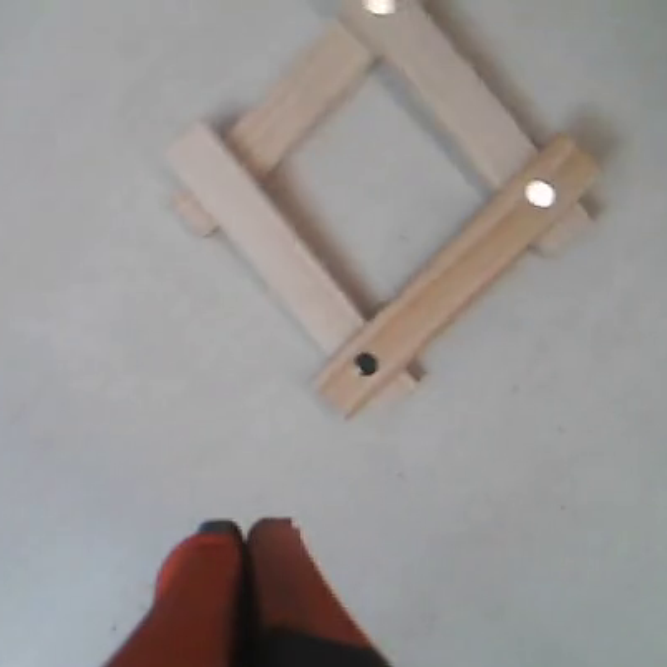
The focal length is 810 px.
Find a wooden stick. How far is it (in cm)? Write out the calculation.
Location: (498, 236)
Opposite edges: (328, 399), (584, 153)
Span in pixels = sqrt((584 - 328)^2 + (399 - 153)^2) = 355 px
True span: about 10.5 cm
Distance = focal length * true span / span in pixels = 810 * 10.5 / 355 = 24.0 cm
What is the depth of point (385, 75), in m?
0.26
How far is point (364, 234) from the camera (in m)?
0.27
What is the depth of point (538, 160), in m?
0.24
